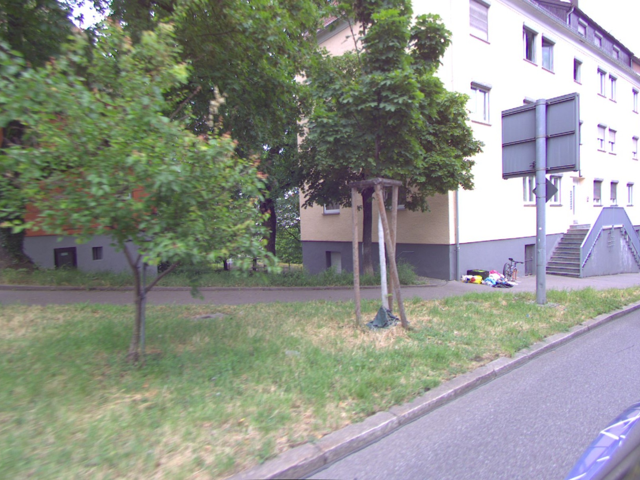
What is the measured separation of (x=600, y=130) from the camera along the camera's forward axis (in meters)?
21.0

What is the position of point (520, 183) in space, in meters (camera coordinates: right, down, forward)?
(7.66, -2.08, 15.73)

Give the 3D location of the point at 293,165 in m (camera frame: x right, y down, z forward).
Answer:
(-0.84, -2.26, 12.53)

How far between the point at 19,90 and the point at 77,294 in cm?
684

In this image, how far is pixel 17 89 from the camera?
2579 millimetres

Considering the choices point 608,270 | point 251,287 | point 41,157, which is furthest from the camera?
point 608,270

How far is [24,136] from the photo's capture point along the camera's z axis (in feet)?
10.4

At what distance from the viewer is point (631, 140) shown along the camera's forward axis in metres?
24.3

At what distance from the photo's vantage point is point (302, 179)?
1283 cm

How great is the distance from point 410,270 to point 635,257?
15.9m

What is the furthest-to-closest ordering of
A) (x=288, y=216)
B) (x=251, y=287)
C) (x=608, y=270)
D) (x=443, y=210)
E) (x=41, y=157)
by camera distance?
(x=288, y=216)
(x=608, y=270)
(x=443, y=210)
(x=251, y=287)
(x=41, y=157)

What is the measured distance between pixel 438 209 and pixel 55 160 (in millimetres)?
11357

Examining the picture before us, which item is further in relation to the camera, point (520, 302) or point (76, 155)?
point (520, 302)

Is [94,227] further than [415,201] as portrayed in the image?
No

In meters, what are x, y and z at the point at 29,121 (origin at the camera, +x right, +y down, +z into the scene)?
(-2.44, -0.96, 3.17)

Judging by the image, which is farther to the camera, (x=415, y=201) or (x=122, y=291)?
(x=415, y=201)

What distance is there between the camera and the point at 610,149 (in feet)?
72.1

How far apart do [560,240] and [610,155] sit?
758cm

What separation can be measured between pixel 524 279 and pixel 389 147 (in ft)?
34.9

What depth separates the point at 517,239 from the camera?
1567cm

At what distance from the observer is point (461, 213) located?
13.2m

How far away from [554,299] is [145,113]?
31.1ft

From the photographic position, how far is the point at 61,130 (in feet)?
11.9
